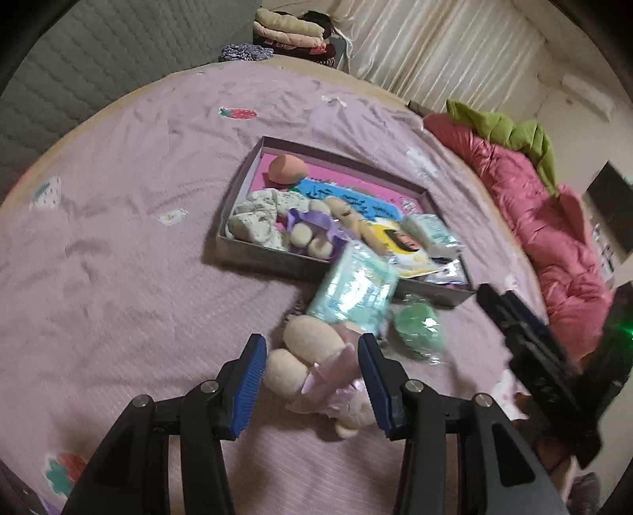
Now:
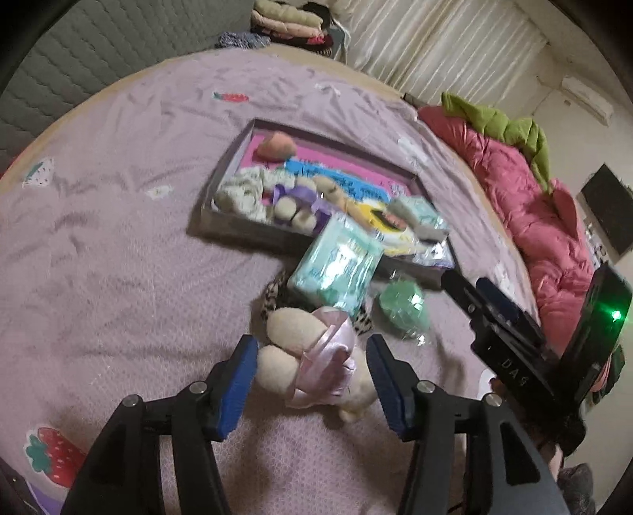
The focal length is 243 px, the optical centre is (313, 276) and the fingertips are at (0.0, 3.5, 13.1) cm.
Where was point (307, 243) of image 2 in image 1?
[323, 270]
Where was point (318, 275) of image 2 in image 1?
[336, 305]
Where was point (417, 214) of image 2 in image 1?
[429, 233]
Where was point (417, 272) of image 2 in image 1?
[430, 292]
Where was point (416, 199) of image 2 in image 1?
[427, 216]
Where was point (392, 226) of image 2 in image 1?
[406, 247]
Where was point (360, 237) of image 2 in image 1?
[376, 265]
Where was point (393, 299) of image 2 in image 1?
[408, 322]
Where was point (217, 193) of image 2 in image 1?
[231, 219]
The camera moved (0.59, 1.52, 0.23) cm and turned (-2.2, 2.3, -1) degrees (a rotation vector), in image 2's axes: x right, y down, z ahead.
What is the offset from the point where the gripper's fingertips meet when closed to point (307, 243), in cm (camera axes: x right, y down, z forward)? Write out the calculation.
Same point in image 1: (323, 270)
Lens distortion: small
Without the rotation = (323, 270) rotated by (2.2, -2.3, 1) degrees = (313, 261)
Disparity in y = 261 - 243 = 18 px
Pixels from centre = 261 - 276 = -15 px
Depth = (focal length * move down - pixels from centre * move ahead) / disparity = (243 * 1.52 - (-15) * 0.23) / 18 = (369.36 - (-3.45)) / 18 = 372.81 / 18 = 20.7 cm
Right of the camera = (x - centre x) * depth / focal length = (307 - 313) * 20.7 / 243 = -0.5 cm
Down from the camera = (y - centre y) * depth / focal length = (243 - 276) * 20.7 / 243 = -2.8 cm
From the fingertips = (right, down, depth) - fingertips = (-0.5, -2.8, 20.7) - (0.0, 3.5, 13.1) = (-0.5, -6.3, 7.6) cm
Between the fingers? no
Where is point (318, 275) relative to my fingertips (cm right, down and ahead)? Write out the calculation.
Same point in image 1: (336, 305)
Lens distortion: small
Without the rotation = (336, 305) rotated by (2.2, -2.3, 1) degrees = (326, 296)
Disparity in y = 296 - 275 = 21 px
Pixels from centre = 296 - 276 = 20 px
Depth = (focal length * move down - pixels from centre * move ahead) / disparity = (243 * 1.52 - 20 * 0.23) / 21 = (369.36 - 4.6) / 21 = 364.76 / 21 = 17.4 cm
Right of the camera = (x - centre x) * depth / focal length = (318 - 313) * 17.4 / 243 = 0.4 cm
Down from the camera = (y - centre y) * depth / focal length = (275 - 276) * 17.4 / 243 = -0.1 cm
From the fingertips = (right, down, depth) - fingertips = (0.4, -0.1, 17.4) - (0.0, 3.5, 13.1) = (0.4, -3.6, 4.3) cm
Between the fingers? no
